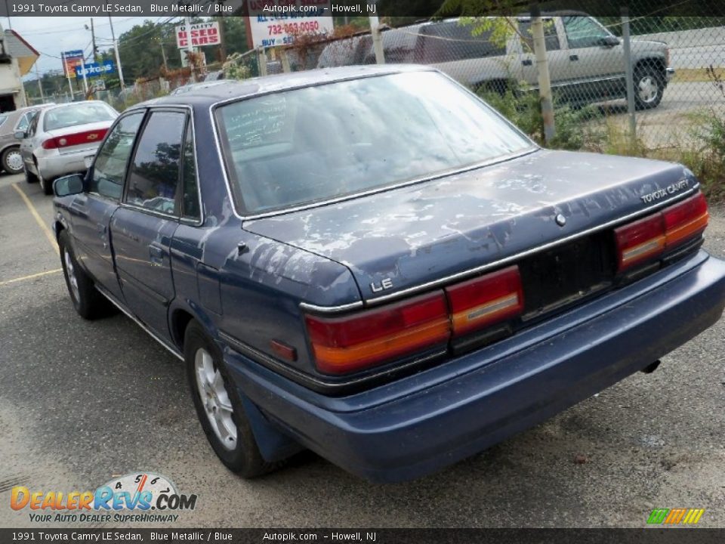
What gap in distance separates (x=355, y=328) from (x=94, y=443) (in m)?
2.16

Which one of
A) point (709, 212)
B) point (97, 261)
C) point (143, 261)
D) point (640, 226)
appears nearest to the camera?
point (640, 226)

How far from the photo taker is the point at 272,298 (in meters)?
2.63

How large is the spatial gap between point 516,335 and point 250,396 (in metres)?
1.01

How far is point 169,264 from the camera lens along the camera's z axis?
3.47 metres

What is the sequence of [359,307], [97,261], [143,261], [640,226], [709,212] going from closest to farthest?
1. [359,307]
2. [640,226]
3. [143,261]
4. [97,261]
5. [709,212]

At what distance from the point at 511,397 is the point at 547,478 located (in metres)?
0.76

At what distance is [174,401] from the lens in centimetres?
435

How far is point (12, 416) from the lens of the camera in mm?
4430

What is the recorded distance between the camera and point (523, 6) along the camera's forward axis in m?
8.33

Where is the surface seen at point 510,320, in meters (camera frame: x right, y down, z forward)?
(0.51, 0.17, 2.67)

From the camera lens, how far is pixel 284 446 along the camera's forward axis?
120 inches

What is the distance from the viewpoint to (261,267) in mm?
2709

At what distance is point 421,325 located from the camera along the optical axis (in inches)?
98.0

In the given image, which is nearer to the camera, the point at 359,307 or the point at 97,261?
the point at 359,307

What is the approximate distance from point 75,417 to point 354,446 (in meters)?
2.47

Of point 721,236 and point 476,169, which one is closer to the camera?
point 476,169

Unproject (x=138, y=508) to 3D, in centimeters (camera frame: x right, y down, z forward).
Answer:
(-97, 102, 336)

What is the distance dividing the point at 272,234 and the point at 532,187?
1.01 metres

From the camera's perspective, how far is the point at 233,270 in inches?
113

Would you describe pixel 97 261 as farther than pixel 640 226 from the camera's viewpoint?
Yes

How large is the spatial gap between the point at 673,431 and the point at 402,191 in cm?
155

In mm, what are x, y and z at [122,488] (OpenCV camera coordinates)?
(-1083, 977, 3496)
